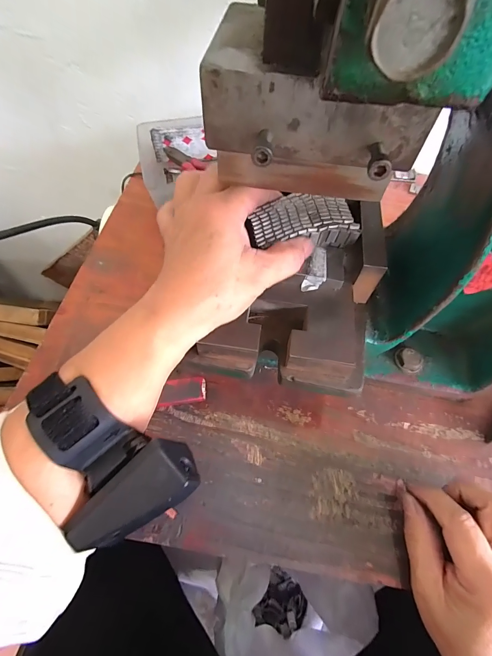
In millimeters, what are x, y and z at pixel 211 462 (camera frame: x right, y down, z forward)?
(-29, 111, 261)

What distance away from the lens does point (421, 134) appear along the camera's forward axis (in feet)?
0.46

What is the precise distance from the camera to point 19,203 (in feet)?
2.88

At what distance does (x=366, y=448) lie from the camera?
0.27 metres

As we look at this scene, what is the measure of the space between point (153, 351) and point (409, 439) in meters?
0.23

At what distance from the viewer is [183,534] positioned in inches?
9.29

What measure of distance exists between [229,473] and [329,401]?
10.8 centimetres

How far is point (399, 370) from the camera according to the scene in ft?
0.94

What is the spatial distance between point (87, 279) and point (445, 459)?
396mm

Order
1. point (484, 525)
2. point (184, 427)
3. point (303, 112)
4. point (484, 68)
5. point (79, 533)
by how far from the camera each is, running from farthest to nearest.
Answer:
point (184, 427)
point (484, 525)
point (79, 533)
point (303, 112)
point (484, 68)

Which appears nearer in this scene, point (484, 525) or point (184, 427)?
point (484, 525)

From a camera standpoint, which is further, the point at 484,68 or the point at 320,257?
the point at 320,257

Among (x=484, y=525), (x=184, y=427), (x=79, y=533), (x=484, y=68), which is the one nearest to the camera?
(x=484, y=68)

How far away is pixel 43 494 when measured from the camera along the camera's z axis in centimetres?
16.1

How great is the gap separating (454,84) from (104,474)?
0.692 feet

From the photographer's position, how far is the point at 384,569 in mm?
227

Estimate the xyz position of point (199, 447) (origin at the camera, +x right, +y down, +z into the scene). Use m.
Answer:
(-0.039, 0.100, 0.267)

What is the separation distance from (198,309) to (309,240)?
0.10 metres

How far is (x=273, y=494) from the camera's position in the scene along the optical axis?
0.25 m

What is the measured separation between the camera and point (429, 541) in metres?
0.21

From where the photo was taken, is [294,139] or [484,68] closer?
[484,68]

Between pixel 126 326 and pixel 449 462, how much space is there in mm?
278

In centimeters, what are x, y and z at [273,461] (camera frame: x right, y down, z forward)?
(2.2, 11.1, 26.3)
